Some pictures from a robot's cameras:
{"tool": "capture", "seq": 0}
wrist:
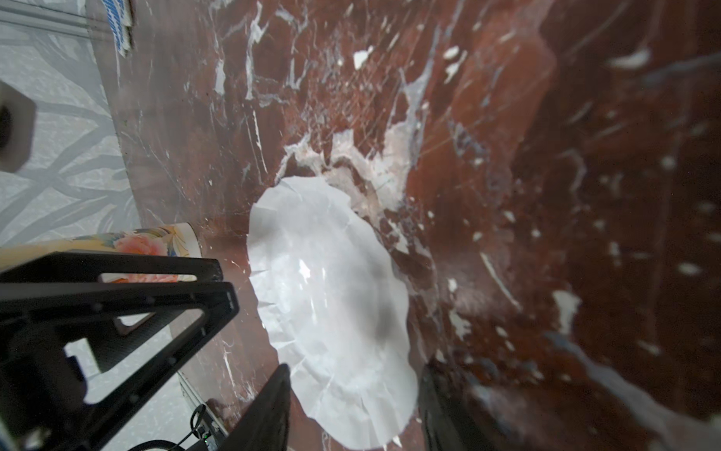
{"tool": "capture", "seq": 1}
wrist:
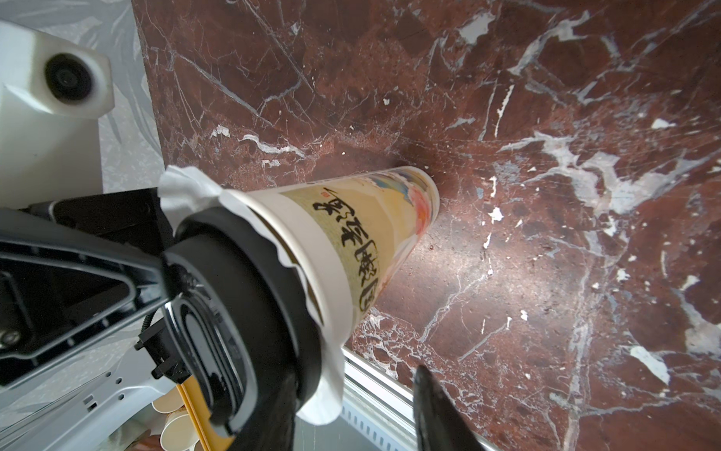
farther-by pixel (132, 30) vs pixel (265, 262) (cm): 37.8
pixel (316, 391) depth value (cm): 9.7
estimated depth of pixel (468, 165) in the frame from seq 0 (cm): 7.2
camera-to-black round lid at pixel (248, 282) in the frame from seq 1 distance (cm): 8.7
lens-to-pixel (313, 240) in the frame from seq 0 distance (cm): 12.4
